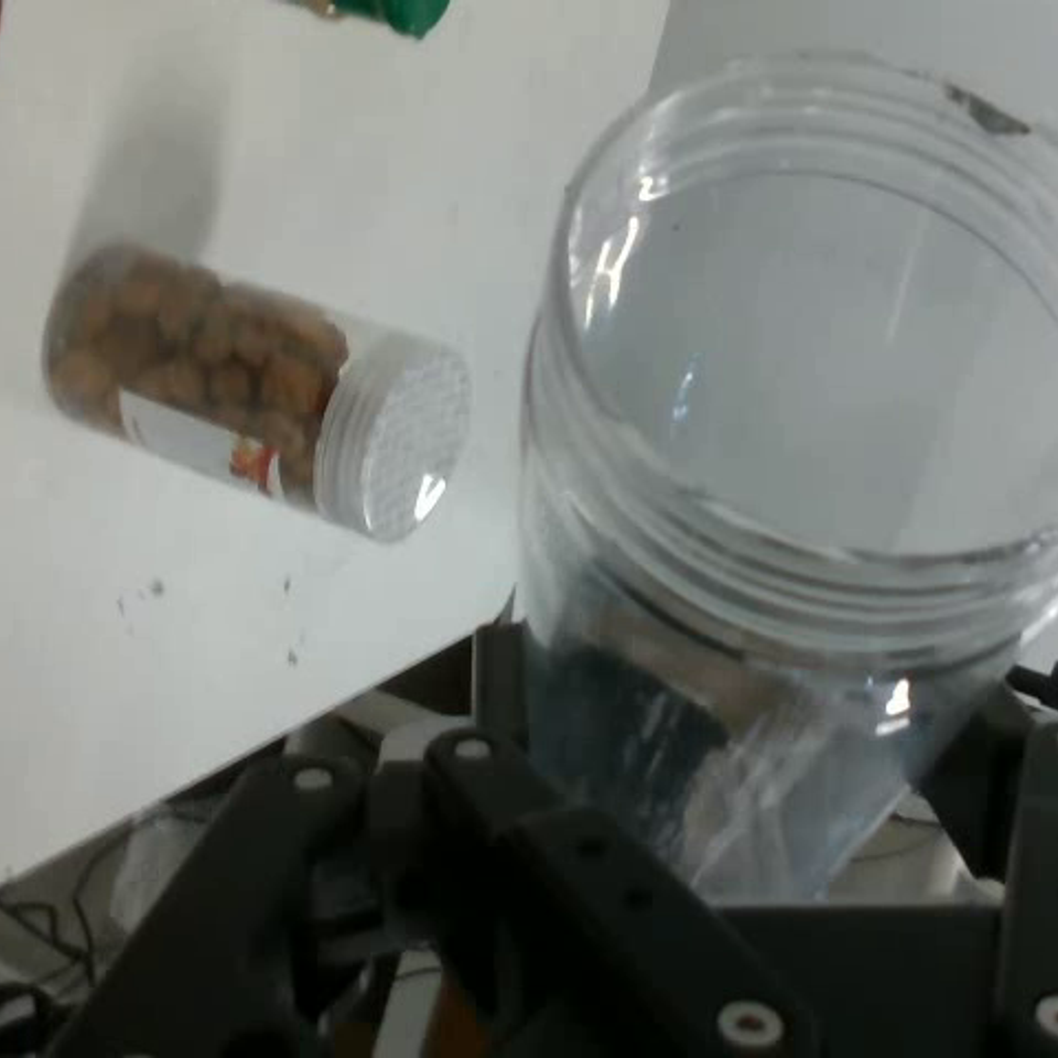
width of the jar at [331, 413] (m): 0.060
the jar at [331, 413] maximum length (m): 0.135
